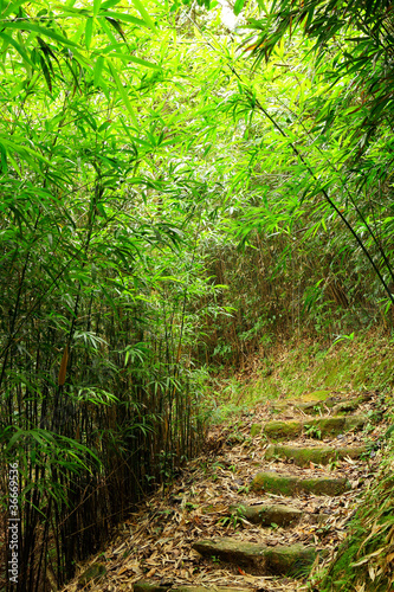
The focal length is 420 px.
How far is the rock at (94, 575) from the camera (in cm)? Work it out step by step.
Edge pixels: (78, 584), (104, 565)
Actual size ~ 16.8 cm
Size in pixels = sqrt((104 - 78)**2 + (584 - 565)**2) = 32 px
Distance = focal length * actual size / size in pixels = 420 * 16.8 / 32 = 220.5 cm
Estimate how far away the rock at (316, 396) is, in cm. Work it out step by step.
Edge pixels: (300, 398), (330, 394)
Actual size ~ 28.7 cm
Size in pixels = sqrt((330 - 300)**2 + (398 - 394)**2) = 30 px
Distance = focal length * actual size / size in pixels = 420 * 28.7 / 30 = 401.8 cm
